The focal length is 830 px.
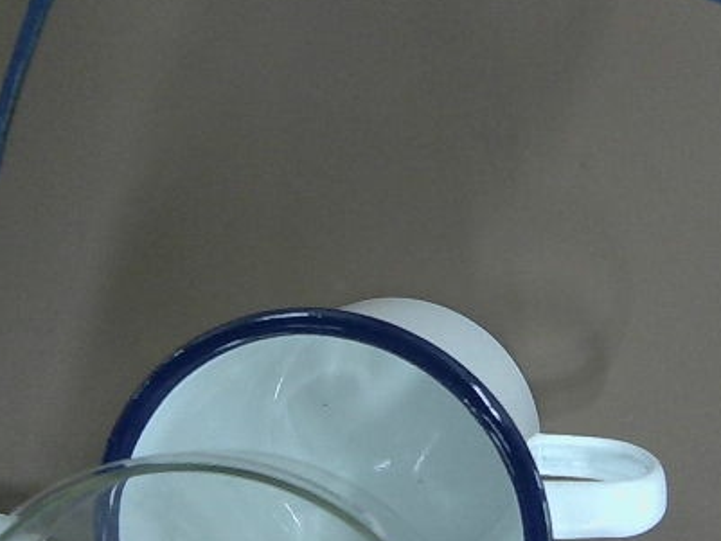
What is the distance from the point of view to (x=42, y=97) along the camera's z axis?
1.026 ft

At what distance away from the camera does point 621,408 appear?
273mm

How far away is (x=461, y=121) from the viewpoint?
0.279m

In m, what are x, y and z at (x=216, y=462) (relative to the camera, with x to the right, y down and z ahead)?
(-0.034, 0.046, 0.200)

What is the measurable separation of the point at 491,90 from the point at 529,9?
28 mm

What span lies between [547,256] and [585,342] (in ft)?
0.104

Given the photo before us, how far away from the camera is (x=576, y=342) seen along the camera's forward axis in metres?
0.275

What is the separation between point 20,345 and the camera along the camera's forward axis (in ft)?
1.056

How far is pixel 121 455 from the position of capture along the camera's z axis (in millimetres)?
213

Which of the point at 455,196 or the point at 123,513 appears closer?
the point at 123,513

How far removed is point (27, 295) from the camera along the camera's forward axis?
320mm

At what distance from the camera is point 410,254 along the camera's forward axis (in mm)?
286

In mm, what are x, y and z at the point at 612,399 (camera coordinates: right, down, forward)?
(85, 44, 274)

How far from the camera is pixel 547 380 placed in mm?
278

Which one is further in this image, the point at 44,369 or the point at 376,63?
the point at 44,369

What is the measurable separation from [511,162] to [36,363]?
19.0 cm

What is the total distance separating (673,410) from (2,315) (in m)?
0.244

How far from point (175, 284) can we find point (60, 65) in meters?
0.088

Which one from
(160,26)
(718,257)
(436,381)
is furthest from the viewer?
(160,26)

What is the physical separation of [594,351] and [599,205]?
0.159 feet

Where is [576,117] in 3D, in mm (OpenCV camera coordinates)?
(70, -50, 270)

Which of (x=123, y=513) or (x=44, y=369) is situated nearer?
(x=123, y=513)

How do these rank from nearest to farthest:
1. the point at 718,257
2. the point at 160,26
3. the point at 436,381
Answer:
1. the point at 436,381
2. the point at 718,257
3. the point at 160,26
